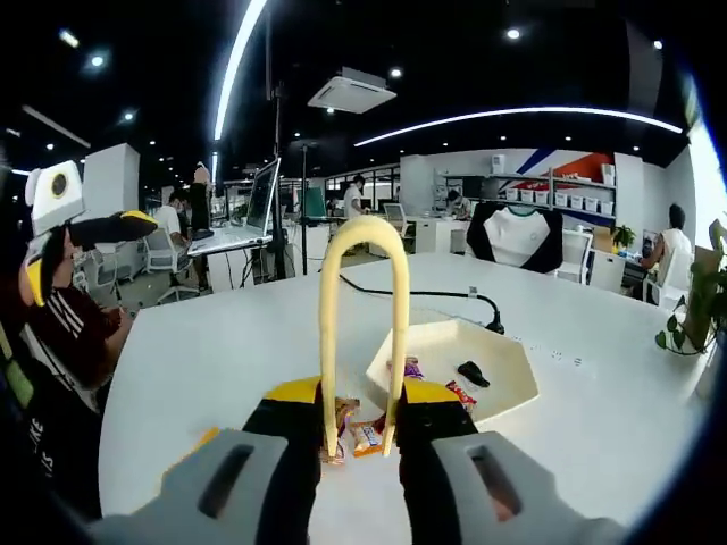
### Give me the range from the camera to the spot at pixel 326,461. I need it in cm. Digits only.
15.1

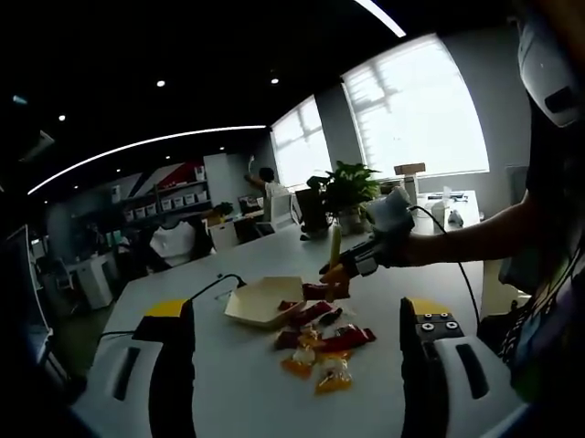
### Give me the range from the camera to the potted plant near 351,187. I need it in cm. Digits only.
88.1

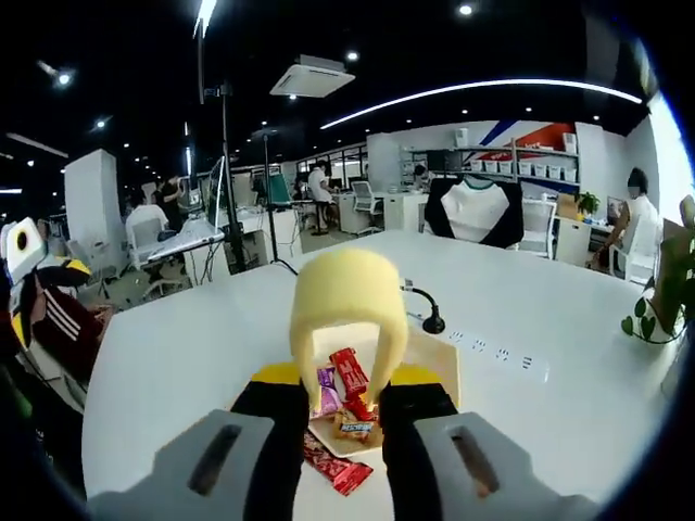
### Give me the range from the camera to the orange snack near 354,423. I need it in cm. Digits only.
17.5

